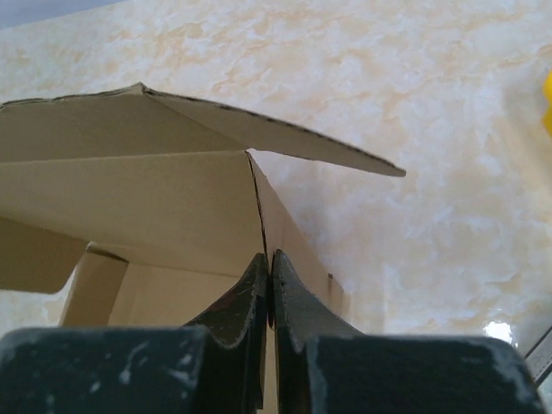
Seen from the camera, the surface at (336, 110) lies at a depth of 386 millimetres.
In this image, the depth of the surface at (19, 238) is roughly 280 millimetres.
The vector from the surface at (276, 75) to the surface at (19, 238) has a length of 307 millimetres.
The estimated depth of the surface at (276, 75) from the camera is 422 millimetres.
